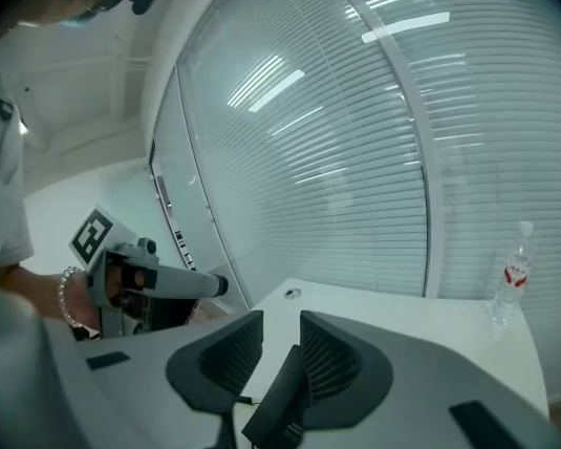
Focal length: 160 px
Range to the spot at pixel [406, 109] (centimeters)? 27.5 centimetres.
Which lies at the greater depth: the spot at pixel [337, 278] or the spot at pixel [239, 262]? The spot at pixel [239, 262].
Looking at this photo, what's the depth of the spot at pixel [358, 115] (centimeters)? 35.8 centimetres.
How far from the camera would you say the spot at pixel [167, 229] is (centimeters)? 228.8 centimetres.
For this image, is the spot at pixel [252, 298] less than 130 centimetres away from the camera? Yes.
